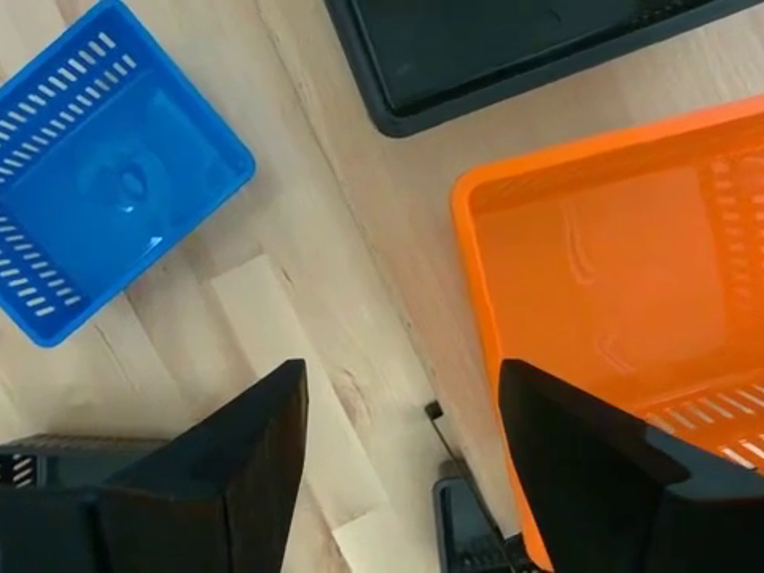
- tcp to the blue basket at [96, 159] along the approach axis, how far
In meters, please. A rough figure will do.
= 0.23
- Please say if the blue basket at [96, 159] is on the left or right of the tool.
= left
